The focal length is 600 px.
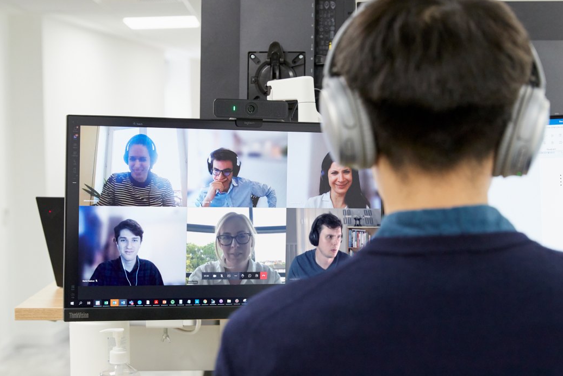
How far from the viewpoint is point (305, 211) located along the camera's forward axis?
1088 mm

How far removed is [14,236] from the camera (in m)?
4.47

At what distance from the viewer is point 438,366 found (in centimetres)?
43

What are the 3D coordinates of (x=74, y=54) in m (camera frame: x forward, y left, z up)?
(4.86, 1.69, 1.09)

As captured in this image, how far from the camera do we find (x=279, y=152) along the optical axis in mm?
1090

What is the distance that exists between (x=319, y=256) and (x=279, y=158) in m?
0.19

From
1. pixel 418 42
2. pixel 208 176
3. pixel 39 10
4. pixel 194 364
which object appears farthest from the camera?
pixel 39 10

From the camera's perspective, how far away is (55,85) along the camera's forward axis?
180 inches

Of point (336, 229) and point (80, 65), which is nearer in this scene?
point (336, 229)

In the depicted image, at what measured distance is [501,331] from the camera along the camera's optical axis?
435 mm

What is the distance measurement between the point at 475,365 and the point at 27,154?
4499 millimetres

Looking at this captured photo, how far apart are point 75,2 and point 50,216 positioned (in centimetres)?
328

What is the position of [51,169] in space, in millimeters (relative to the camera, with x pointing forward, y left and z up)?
(4528, 1749, 141)

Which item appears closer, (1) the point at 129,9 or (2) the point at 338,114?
(2) the point at 338,114

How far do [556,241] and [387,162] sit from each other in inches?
32.8

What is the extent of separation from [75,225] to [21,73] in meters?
3.83

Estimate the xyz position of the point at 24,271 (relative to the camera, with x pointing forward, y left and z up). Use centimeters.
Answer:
(448, 194, -63)

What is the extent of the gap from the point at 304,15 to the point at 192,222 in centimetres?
91

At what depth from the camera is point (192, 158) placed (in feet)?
3.46

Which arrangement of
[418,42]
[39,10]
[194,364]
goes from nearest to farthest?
1. [418,42]
2. [194,364]
3. [39,10]

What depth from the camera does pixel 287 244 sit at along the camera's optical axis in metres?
1.08

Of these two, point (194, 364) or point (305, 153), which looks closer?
point (305, 153)

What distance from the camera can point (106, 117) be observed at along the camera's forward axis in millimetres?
1025
